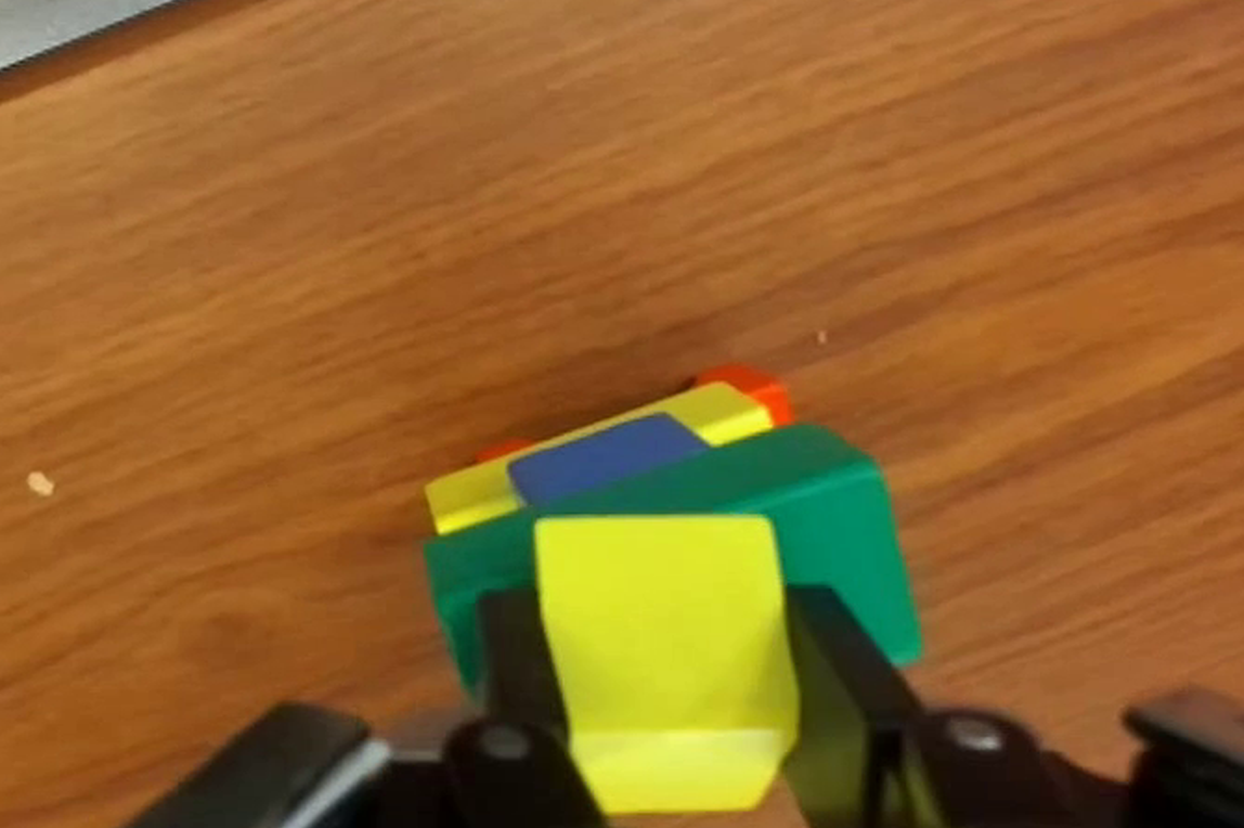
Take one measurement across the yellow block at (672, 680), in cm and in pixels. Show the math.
Actual size: about 3.5 cm
Opposite edges: (650, 517), (691, 809)
Size in pixels = sqrt((691 - 650)^2 + (809 - 517)^2) = 295 px
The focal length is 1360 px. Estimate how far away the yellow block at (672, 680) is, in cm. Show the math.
Distance = focal length * actual size / size in pixels = 1360 * 3.5 / 295 = 16.1 cm
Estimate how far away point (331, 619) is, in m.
0.29
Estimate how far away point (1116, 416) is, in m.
0.29
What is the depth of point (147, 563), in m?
0.29
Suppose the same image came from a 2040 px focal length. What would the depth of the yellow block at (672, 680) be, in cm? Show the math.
Distance = focal length * actual size / size in pixels = 2040 * 3.5 / 295 = 24.2 cm
